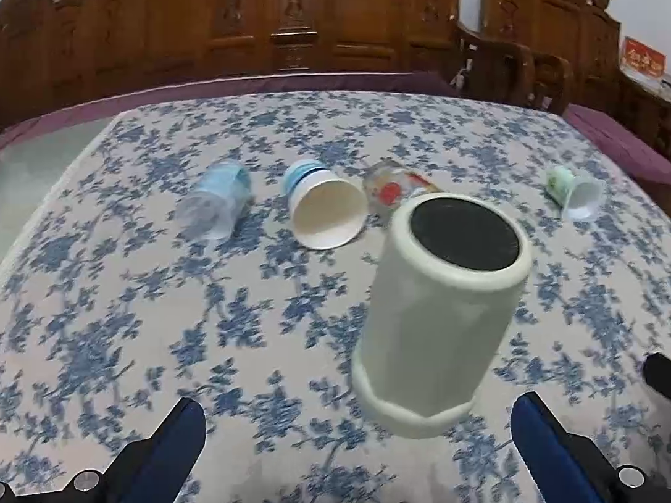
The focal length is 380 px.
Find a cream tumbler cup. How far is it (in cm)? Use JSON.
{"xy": [454, 263], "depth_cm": 15.2}
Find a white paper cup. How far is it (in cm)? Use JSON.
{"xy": [328, 207], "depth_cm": 33.4}
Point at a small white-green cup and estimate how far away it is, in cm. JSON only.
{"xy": [578, 194], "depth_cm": 41.1}
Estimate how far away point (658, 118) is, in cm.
103.3
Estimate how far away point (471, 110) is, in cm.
67.9
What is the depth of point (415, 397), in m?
0.207
